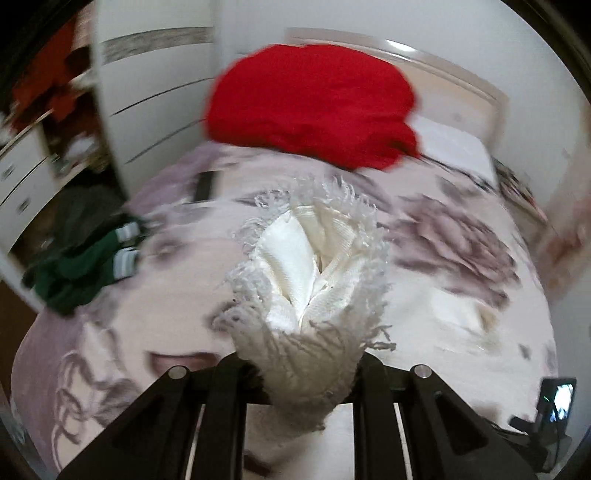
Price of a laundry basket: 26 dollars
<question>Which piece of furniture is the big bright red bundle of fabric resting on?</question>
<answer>The red bundle is resting on the bed.</answer>
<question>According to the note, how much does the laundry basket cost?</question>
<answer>26 dollars</answer>
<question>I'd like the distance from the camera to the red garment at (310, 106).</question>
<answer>approx. 75.6 centimeters</answer>
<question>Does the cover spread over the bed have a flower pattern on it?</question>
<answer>Yes, the bed cover has large printed flowers.</answer>
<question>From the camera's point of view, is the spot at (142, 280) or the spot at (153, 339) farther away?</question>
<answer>the spot at (142, 280)</answer>
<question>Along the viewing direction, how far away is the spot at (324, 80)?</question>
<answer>approx. 75.6 centimeters</answer>
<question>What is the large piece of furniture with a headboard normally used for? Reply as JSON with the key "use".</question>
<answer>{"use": "sleeping"}</answer>
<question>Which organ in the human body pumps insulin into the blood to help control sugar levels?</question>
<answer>The pancreas</answer>
